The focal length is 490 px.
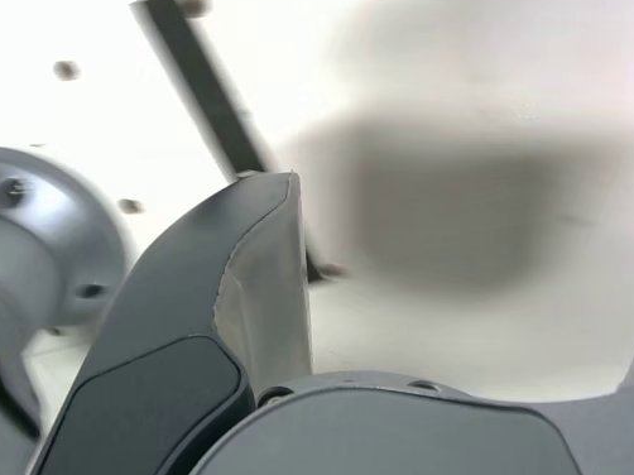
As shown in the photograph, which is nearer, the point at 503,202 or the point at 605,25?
the point at 605,25

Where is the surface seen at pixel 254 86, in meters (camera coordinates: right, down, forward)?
(-0.025, -0.061, 0.197)

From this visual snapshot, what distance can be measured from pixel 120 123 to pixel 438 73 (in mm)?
134

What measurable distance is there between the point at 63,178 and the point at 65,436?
0.617 ft

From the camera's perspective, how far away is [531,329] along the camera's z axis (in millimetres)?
263

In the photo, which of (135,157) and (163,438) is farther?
(135,157)

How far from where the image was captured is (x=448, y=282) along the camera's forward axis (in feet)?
0.815

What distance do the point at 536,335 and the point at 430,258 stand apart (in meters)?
0.078

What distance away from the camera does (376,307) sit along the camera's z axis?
0.856 ft

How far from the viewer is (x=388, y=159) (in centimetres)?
21.3

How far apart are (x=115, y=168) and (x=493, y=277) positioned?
18.7cm

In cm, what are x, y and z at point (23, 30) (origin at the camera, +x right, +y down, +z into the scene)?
(-11.8, -8.3, 18.8)

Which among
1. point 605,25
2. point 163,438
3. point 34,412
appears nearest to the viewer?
point 163,438

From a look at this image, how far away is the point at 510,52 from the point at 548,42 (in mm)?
13

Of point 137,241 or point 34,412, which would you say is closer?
point 34,412

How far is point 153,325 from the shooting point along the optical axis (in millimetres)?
76

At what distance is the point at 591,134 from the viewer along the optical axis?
20.1cm

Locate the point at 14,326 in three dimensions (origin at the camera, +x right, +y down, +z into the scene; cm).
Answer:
(-12.5, 3.7, 19.7)

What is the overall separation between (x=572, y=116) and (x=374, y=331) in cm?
14.2

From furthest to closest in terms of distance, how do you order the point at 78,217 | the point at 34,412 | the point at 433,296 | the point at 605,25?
the point at 433,296 > the point at 78,217 > the point at 34,412 > the point at 605,25

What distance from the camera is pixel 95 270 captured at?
0.239m

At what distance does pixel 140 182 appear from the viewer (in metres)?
0.226

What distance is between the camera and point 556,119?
0.199 meters
